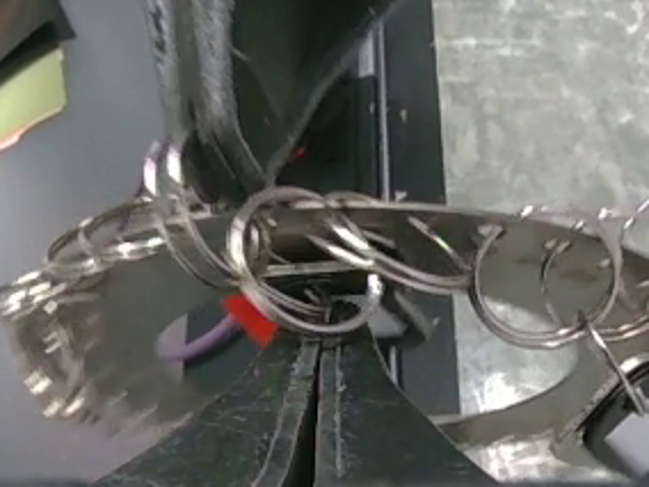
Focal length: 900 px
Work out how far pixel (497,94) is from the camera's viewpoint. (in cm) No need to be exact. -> The estimated depth of pixel (497,94) from the camera is 52 cm.
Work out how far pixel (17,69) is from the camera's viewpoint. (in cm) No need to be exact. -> The estimated depth of pixel (17,69) from the camera is 74 cm.
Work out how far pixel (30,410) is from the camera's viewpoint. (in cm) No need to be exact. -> The estimated depth of pixel (30,410) from the camera is 55 cm.
